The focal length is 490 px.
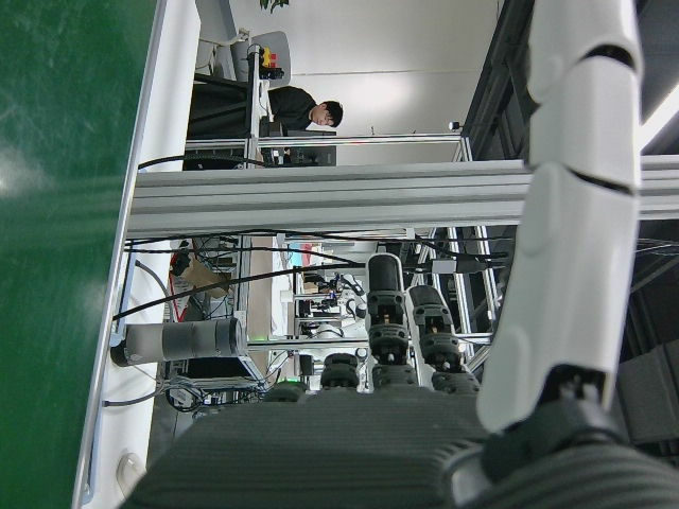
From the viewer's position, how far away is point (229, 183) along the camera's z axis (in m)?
0.48

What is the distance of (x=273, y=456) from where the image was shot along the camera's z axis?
0.08 m

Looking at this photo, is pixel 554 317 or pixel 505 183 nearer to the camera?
pixel 554 317

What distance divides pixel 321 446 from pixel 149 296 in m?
1.07

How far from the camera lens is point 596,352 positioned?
0.223 ft

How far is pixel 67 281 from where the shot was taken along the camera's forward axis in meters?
0.24

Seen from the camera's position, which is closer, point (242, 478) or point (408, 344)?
point (242, 478)

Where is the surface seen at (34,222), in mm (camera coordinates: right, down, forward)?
(-137, -16, 219)

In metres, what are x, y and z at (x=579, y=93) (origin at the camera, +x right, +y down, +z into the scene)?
(0.037, -0.026, 0.076)

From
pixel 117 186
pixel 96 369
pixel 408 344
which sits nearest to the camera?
pixel 408 344

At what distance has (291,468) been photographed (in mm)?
80

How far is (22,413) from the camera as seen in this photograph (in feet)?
0.68

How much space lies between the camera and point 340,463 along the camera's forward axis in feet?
0.27

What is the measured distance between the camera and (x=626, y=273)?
71 mm

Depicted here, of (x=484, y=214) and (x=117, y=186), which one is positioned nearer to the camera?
(x=117, y=186)

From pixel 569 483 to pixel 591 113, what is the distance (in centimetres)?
5.3

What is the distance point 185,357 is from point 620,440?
3.067 ft

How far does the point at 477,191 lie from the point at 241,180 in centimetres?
23.1

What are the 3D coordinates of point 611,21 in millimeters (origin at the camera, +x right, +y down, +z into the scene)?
(43, -38, 78)

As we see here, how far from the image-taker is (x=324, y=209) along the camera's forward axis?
1.556ft

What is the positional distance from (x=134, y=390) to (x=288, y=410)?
3.299 feet

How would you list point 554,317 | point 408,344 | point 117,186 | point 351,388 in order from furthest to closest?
point 117,186 > point 408,344 > point 351,388 > point 554,317

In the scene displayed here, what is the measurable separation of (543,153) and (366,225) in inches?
16.03
